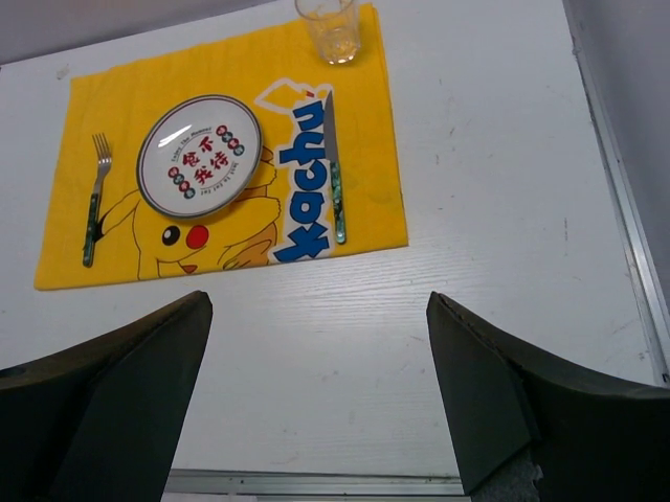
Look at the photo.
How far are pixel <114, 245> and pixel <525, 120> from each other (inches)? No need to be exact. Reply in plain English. The estimated distance from pixel <525, 120> to pixel <114, 245> is 23 in.
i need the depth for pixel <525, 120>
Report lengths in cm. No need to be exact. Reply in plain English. The distance between the lens and pixel <525, 120> is 51 cm.
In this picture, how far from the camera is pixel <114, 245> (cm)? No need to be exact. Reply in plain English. The estimated depth of pixel <114, 245> from the camera is 60 cm.
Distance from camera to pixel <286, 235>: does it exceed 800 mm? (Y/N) N
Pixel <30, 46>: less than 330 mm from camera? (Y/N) N
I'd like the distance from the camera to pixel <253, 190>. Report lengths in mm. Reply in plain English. From the lens, pixel <253, 190> is about 570 mm away.
